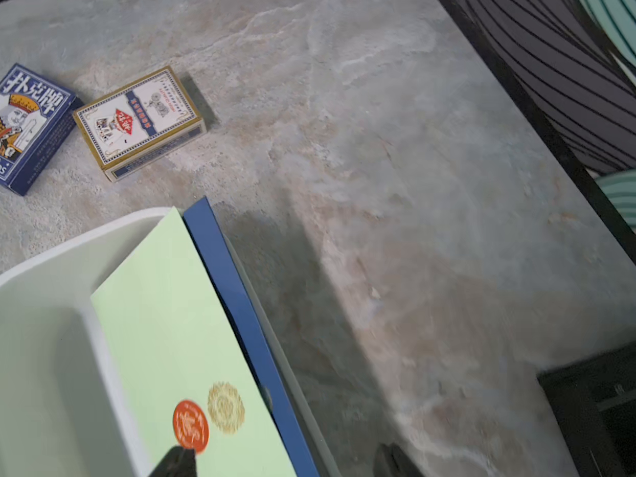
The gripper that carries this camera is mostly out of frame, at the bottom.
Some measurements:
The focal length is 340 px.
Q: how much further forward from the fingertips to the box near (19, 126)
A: Roughly 8.3 in.
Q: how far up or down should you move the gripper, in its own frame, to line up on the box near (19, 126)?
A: Up: 2.4 in.
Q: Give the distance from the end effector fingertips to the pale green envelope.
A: Roughly 4.6 in.
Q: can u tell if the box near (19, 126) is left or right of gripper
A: Left.
